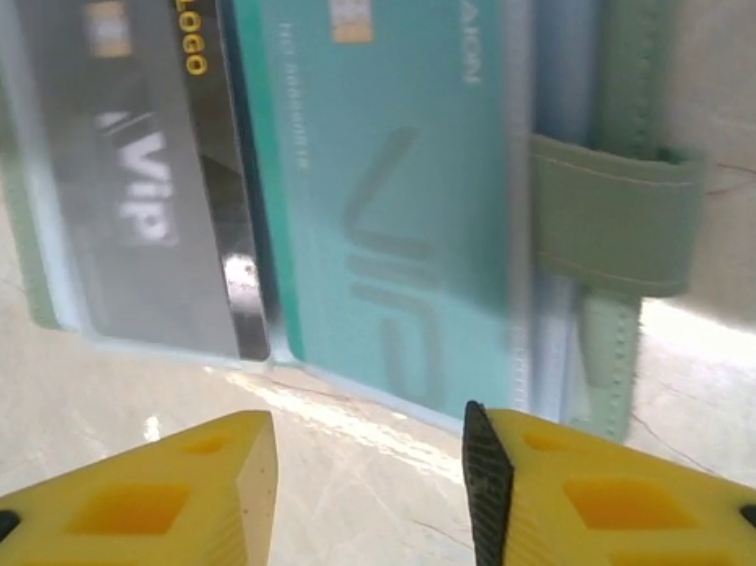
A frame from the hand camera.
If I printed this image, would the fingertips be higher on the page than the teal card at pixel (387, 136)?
No
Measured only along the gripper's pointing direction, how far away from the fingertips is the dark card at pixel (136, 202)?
6.3 centimeters
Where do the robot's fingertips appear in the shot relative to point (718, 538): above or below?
Above
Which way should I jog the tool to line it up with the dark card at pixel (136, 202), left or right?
Left
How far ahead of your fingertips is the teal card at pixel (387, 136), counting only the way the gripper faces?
3.5 centimeters
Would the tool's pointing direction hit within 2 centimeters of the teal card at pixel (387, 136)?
No
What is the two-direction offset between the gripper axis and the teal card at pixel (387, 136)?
Right by 0.3 centimeters; up by 3.5 centimeters
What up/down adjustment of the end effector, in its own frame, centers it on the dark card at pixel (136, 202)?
Up by 0.8 centimeters
